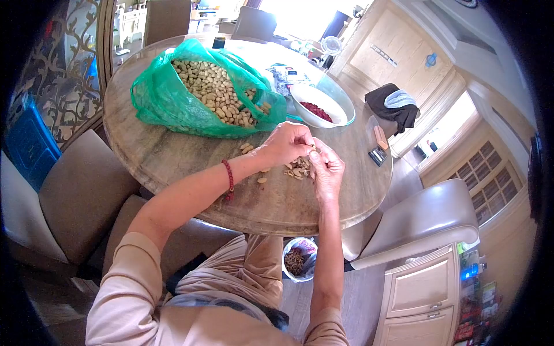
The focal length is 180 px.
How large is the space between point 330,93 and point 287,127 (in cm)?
65.1

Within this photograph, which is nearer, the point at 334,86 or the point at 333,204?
the point at 333,204

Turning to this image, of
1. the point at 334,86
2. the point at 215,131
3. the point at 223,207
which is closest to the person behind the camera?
the point at 223,207

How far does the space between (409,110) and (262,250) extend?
4.250 ft

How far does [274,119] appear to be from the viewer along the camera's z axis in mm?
441

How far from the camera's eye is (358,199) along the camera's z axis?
465 millimetres

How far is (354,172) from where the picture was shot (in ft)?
1.726

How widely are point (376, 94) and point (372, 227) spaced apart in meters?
1.089

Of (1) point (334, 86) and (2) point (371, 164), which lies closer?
(2) point (371, 164)

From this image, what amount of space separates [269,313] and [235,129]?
49.2cm

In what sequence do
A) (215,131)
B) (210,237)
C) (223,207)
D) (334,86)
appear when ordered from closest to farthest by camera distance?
(223,207), (215,131), (210,237), (334,86)

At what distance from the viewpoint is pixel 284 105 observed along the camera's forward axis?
1.411 ft

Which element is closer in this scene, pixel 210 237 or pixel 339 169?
pixel 339 169

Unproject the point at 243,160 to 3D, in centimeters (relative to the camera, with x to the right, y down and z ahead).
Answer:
(-4.5, -2.7, 28.8)

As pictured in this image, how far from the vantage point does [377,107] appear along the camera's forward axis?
3.779 feet

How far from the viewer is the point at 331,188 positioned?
1.091 feet

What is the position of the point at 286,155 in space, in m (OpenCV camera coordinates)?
(0.024, -0.038, 0.294)

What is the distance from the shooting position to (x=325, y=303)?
0.979 ft

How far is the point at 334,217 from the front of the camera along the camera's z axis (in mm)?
340

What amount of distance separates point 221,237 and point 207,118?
1.362 feet

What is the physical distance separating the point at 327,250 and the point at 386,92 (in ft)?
4.595

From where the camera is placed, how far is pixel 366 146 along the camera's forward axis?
26.02 inches

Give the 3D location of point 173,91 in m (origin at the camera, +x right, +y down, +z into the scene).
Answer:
(-0.207, -0.182, 0.301)
